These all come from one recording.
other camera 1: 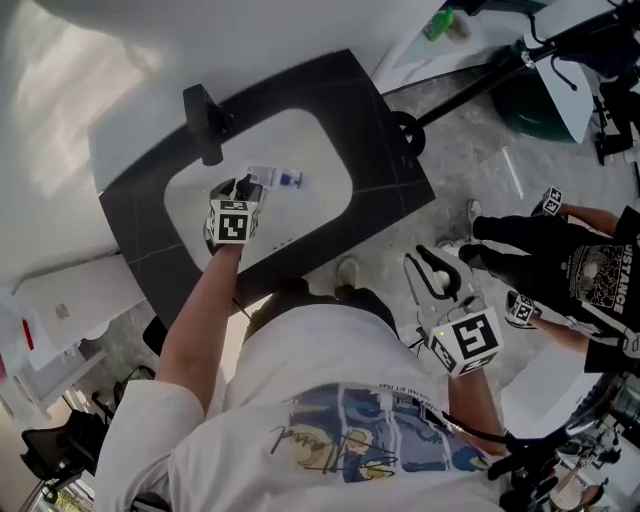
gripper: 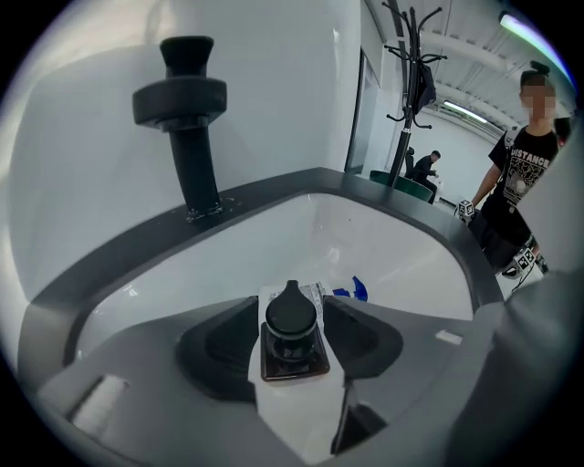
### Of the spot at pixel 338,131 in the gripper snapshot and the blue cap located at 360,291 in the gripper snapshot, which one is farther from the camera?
The spot at pixel 338,131 in the gripper snapshot

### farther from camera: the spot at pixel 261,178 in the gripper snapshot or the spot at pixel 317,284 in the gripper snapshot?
The spot at pixel 261,178 in the gripper snapshot

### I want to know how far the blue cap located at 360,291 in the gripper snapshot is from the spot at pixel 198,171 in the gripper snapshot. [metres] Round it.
0.29 m

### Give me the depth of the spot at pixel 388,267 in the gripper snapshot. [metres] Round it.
0.20 m

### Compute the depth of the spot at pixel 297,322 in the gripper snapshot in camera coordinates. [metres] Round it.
0.08 m

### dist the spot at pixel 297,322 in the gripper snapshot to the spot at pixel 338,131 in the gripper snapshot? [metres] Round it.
0.60 m

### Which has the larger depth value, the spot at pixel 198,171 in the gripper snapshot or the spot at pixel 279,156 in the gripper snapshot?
The spot at pixel 279,156 in the gripper snapshot

